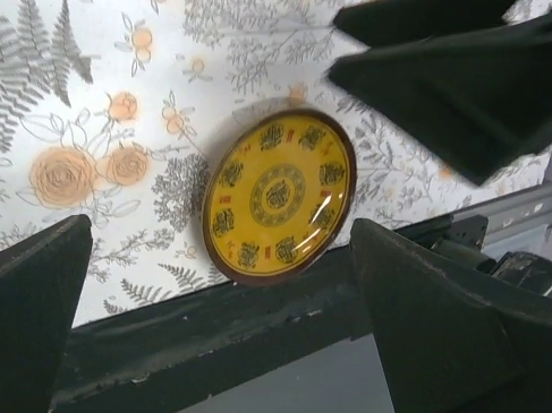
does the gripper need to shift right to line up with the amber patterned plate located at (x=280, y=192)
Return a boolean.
True
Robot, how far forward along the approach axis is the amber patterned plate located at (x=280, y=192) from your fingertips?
5.6 inches
